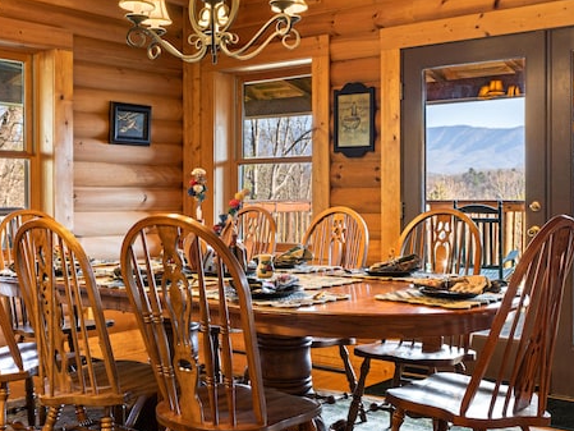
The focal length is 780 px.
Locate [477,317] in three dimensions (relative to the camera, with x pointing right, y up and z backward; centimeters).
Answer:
(55, -29, -223)

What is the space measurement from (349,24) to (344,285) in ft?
8.60

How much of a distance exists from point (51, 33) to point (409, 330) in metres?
3.55

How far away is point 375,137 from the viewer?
491cm

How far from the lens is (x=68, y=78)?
4.95 metres

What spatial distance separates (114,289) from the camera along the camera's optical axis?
8.80ft

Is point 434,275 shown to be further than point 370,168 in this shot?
No

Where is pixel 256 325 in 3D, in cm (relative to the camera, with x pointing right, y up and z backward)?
(-9, -32, -225)

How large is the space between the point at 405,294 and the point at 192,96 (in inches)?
144

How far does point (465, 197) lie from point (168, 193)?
7.62 feet

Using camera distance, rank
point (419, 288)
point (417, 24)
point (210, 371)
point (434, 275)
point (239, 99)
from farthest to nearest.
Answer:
1. point (239, 99)
2. point (417, 24)
3. point (434, 275)
4. point (419, 288)
5. point (210, 371)

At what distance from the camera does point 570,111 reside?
4068 mm

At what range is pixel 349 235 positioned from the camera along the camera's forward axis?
3.90 m

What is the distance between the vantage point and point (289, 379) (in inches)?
111

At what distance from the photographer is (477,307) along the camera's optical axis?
229 centimetres

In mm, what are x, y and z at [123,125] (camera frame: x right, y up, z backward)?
(-1134, 620, -5394)

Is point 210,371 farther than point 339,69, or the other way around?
point 339,69

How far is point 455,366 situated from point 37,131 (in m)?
3.11

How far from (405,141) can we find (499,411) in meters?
2.71

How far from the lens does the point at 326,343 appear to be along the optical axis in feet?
11.0

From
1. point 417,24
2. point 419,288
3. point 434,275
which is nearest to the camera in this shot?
point 419,288

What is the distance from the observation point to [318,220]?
3.96 metres

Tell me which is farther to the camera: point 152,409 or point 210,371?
point 152,409
